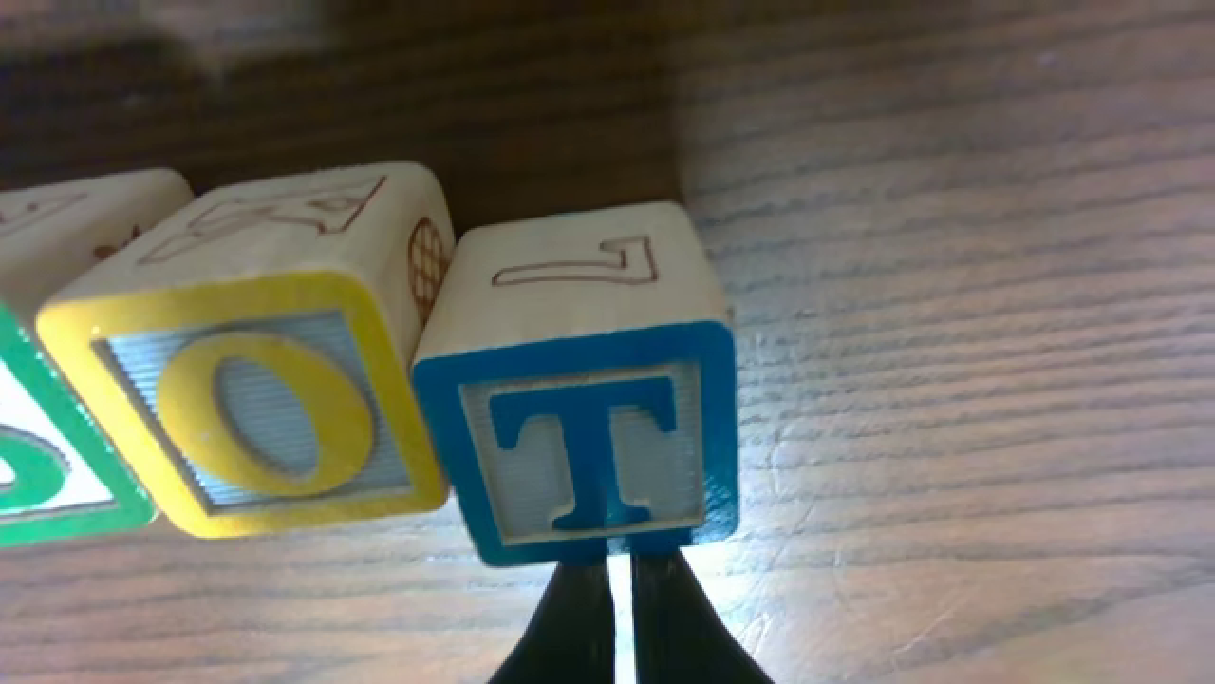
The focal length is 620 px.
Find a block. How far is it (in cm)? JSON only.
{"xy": [576, 382], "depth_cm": 5.7}
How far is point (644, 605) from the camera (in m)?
0.066
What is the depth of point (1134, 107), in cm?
7.6
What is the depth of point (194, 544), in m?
0.110
